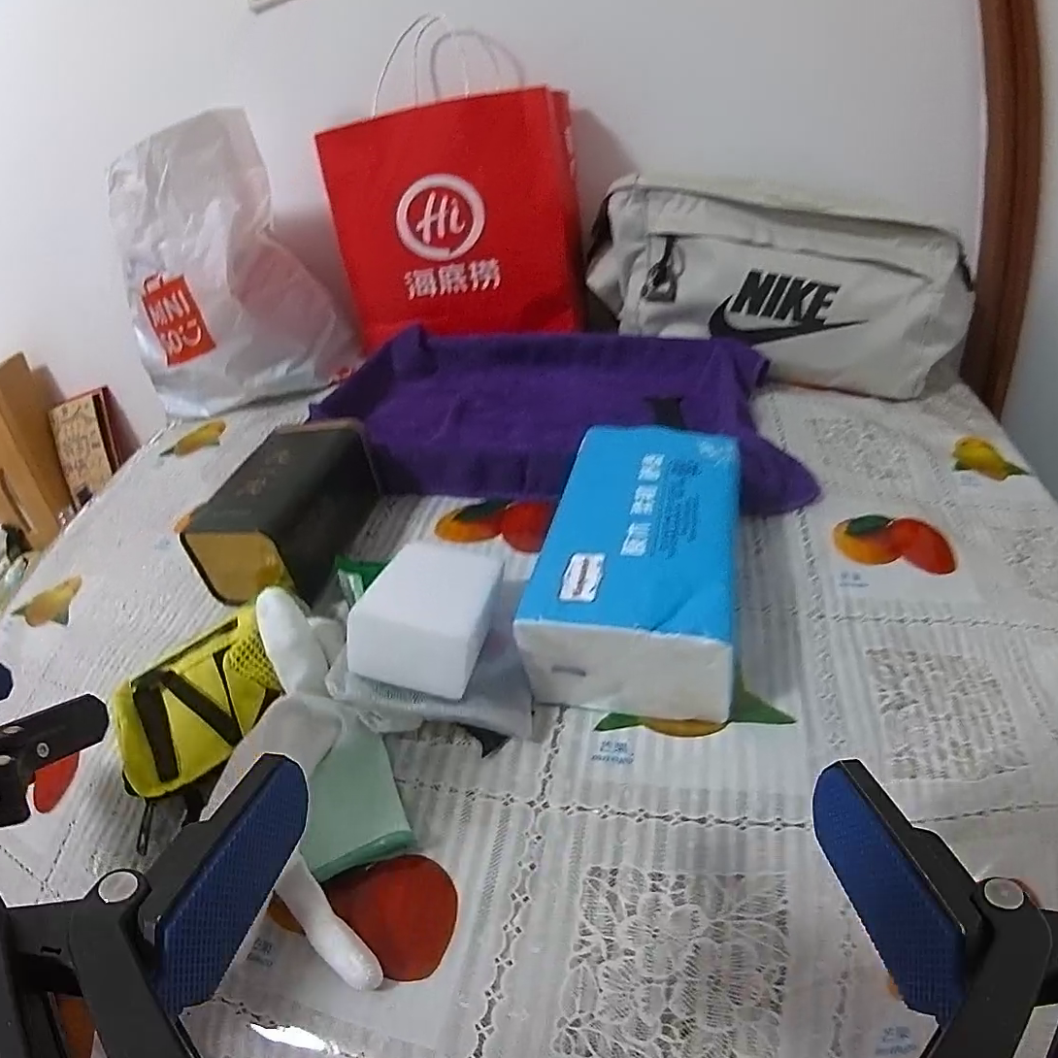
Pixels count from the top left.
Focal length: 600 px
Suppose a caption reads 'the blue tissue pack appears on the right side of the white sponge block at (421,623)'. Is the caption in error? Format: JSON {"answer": "no"}
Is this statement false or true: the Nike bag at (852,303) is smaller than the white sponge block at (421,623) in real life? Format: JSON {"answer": "false"}
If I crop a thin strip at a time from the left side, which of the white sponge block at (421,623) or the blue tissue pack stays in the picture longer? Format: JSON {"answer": "the blue tissue pack"}
